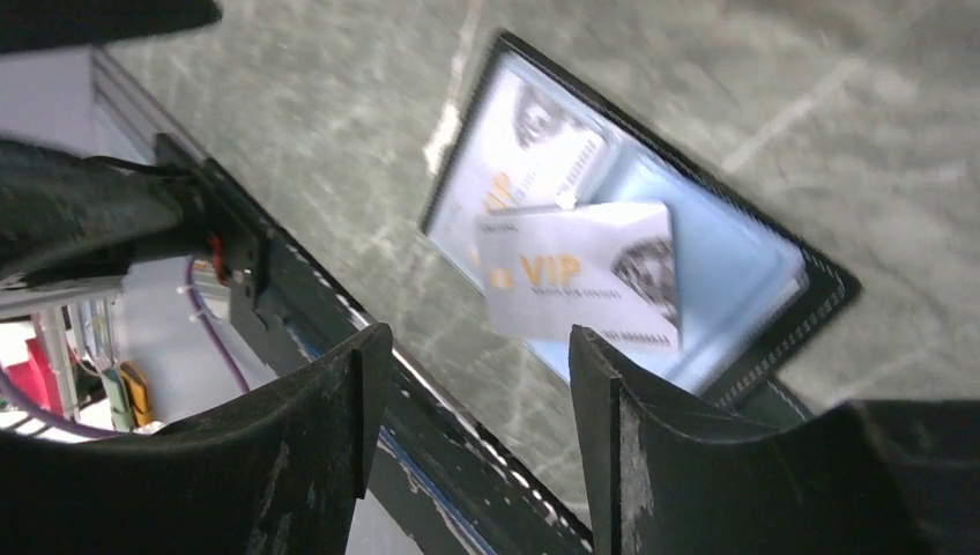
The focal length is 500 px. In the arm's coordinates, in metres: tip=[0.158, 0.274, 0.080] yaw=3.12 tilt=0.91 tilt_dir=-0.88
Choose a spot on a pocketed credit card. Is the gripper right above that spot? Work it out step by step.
Pocketed credit card: at (577, 265)
Where the gripper would land: (583, 297)
Gap right in the picture ~ -0.002 m
Gap up in the picture ~ 0.012 m
Picture right, in the arm's axes = (cos(yaw), sin(yaw)) = (cos(3.12), sin(3.12)) = (-1.000, 0.022)
Picture up, in the arm's axes = (-sin(yaw), cos(yaw)) = (-0.022, -1.000)
Move = gap right * picture right + gap up * picture up = -0.002 * (-1.000, 0.022) + 0.012 * (-0.022, -1.000) = (0.002, -0.012) m
Target = tip + move = (0.158, 0.274) + (0.002, -0.012) = (0.160, 0.262) m
Distance to move = sqrt(0.002**2 + (-0.012)**2) = 0.012 m
Lined up (within 0.02 m)? 0.012 < 0.02, so yes
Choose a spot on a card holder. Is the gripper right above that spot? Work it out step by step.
Card holder: at (764, 289)
Where the gripper would land: (583, 297)
Gap right in the picture ~ 0.062 m
Gap up in the picture ~ 0.012 m
Picture right, in the arm's axes = (cos(yaw), sin(yaw)) = (cos(3.12), sin(3.12)) = (-1.000, 0.022)
Picture up, in the arm's axes = (-sin(yaw), cos(yaw)) = (-0.022, -1.000)
Move = gap right * picture right + gap up * picture up = 0.062 * (-1.000, 0.022) + 0.012 * (-0.022, -1.000) = (-0.062, -0.011) m
Target = tip + move = (0.158, 0.274) + (-0.062, -0.011) = (0.096, 0.263) m
Distance to move = sqrt((-0.062)**2 + (-0.011)**2) = 0.063 m
Lined up (within 0.02 m)? 0.063 >= 0.02, so no
